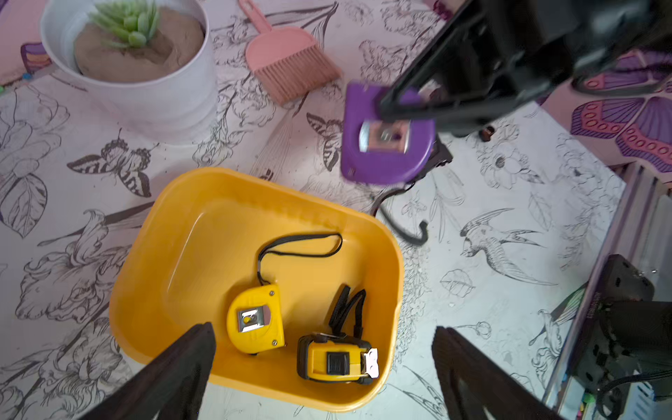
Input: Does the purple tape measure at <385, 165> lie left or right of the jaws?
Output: Looks like right.
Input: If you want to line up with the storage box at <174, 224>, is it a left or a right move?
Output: I'd say left.
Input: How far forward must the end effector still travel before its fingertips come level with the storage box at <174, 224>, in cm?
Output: Roughly 14.4 cm.
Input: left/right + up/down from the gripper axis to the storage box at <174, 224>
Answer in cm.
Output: Shift 15.6 cm to the left and 3.6 cm down.
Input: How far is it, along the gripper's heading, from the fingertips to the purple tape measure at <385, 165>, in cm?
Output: Estimated 9.9 cm.
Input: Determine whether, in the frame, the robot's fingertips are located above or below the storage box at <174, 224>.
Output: In the frame, the robot's fingertips are below the storage box at <174, 224>.
